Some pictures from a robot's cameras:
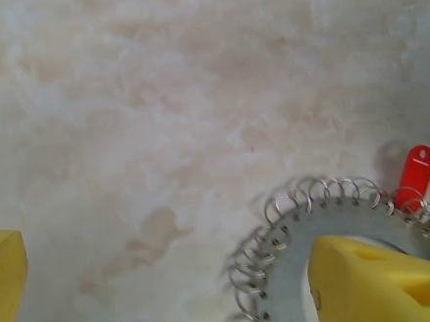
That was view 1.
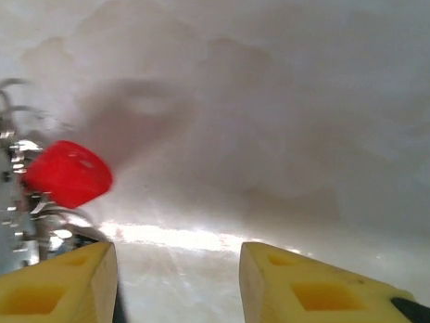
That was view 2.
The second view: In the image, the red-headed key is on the left.
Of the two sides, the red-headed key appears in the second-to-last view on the right.
